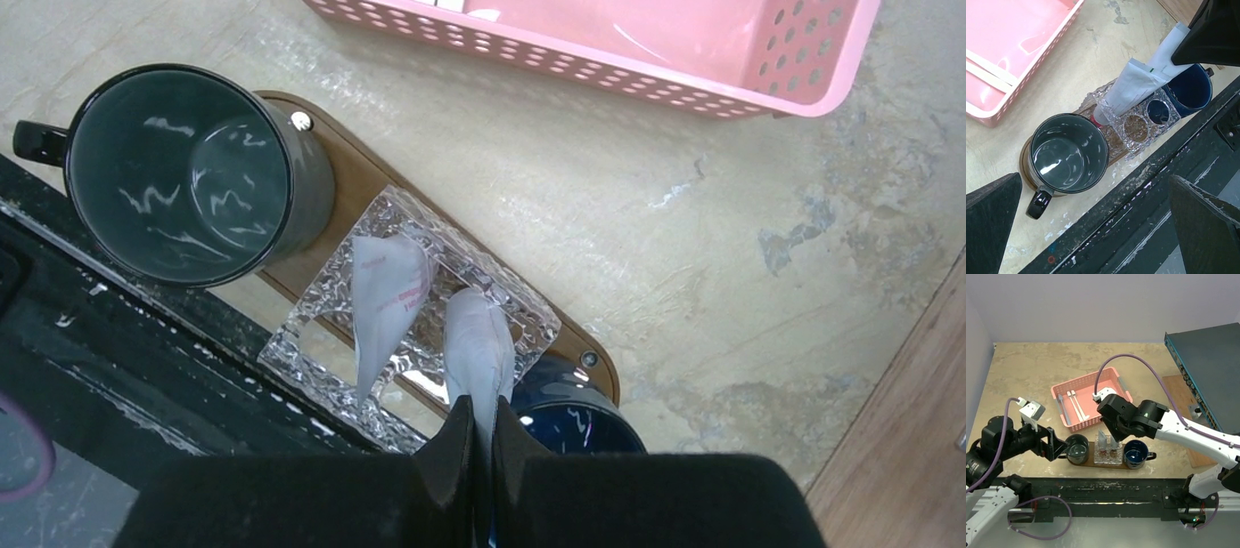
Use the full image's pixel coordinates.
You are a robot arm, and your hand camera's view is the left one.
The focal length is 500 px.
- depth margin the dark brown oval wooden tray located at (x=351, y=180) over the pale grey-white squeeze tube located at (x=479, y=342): 13.8 centimetres
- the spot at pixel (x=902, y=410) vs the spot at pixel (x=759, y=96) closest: the spot at pixel (x=759, y=96)
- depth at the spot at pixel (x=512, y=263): 32.7 centimetres
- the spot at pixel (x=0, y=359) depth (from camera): 31.5 centimetres
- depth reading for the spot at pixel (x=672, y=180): 32.3 centimetres
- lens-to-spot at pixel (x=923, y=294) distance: 34.3 centimetres
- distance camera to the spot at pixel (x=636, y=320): 33.7 centimetres
